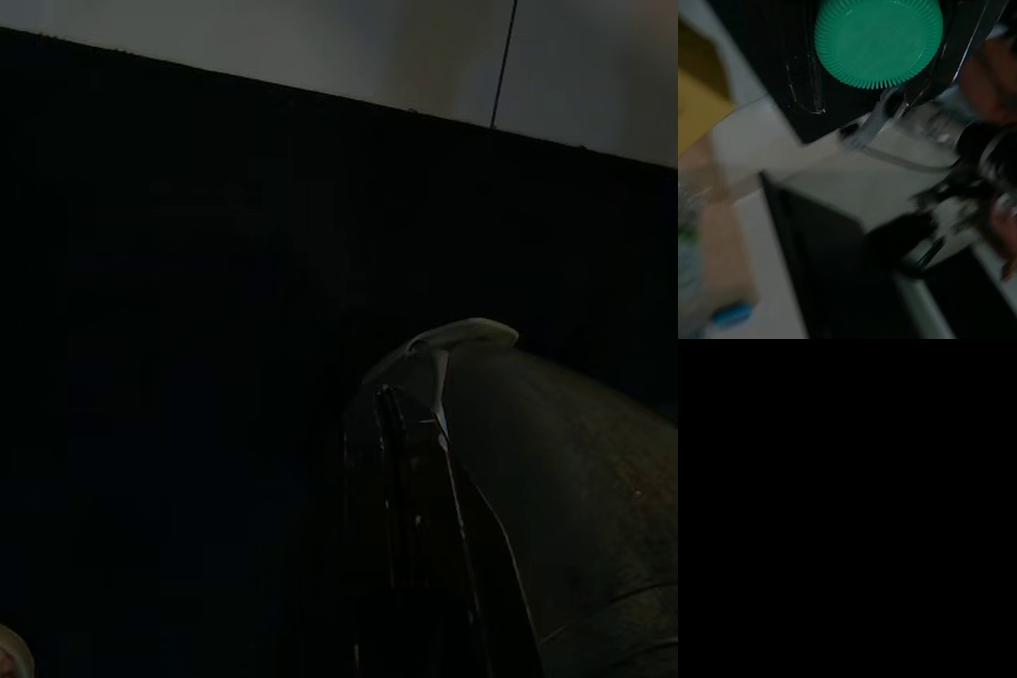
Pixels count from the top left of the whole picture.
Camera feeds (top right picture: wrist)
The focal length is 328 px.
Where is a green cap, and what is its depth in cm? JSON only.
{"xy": [878, 16], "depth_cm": 6.4}
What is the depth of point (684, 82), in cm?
14.9
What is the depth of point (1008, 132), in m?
0.363
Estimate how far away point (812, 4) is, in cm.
6.7
